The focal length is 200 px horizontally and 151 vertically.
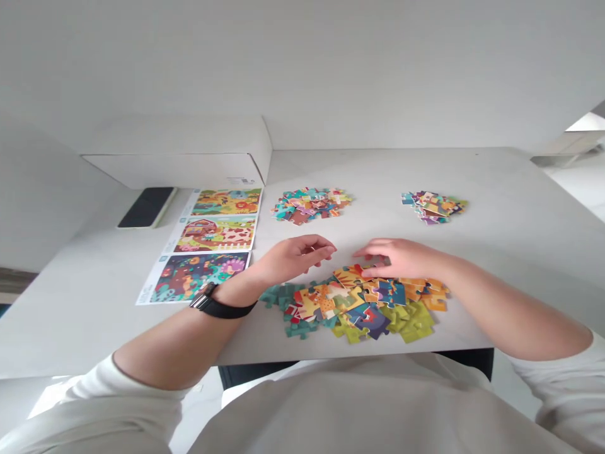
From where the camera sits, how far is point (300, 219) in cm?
47.3

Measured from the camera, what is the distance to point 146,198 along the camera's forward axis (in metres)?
0.571

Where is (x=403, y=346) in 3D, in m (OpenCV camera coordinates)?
(0.161, 0.252, 0.283)

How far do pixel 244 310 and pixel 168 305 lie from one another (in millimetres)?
179

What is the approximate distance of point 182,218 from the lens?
1.713 feet

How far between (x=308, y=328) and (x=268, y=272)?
0.150 metres

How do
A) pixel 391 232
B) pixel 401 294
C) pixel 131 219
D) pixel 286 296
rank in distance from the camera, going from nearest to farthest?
pixel 401 294 < pixel 286 296 < pixel 391 232 < pixel 131 219

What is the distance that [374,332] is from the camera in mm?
283

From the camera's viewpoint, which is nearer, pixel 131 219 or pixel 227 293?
pixel 227 293

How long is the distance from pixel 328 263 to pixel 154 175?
544 millimetres

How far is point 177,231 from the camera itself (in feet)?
1.640

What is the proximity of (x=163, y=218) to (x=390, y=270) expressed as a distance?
525mm

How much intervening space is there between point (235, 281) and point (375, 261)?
252 mm

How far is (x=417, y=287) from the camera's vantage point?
32.7 cm

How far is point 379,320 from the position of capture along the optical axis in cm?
29.1

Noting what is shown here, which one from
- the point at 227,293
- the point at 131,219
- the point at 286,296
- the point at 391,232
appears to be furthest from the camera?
the point at 131,219

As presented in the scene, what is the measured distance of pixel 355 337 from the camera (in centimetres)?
29.4

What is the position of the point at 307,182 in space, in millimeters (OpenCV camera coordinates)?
(18, -160, 561)

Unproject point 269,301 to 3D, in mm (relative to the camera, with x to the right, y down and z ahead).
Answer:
(-55, 176, 360)

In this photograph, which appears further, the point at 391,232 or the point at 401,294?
the point at 391,232

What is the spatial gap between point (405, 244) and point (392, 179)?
0.352 metres

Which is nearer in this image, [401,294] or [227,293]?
[227,293]

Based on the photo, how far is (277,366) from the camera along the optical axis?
42.0cm
